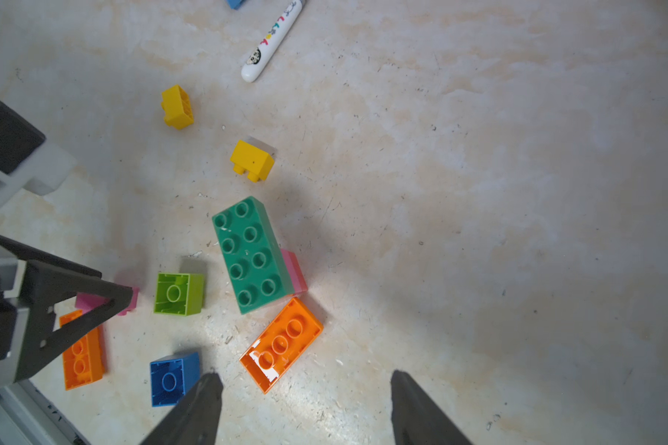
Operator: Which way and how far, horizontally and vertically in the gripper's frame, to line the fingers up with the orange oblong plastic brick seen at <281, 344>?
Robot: 0.8 inches left, then 2.6 inches down
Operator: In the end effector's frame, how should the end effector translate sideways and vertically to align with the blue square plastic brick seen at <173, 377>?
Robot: 4.1 inches left, then 3.6 inches down
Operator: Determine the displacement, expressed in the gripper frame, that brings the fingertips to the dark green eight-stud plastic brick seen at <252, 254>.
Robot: 1.4 inches left, then 0.4 inches up, then 2.8 inches forward
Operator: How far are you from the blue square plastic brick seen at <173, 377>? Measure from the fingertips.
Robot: about 6.0 inches
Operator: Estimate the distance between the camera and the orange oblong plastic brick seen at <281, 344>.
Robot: about 7.5 inches
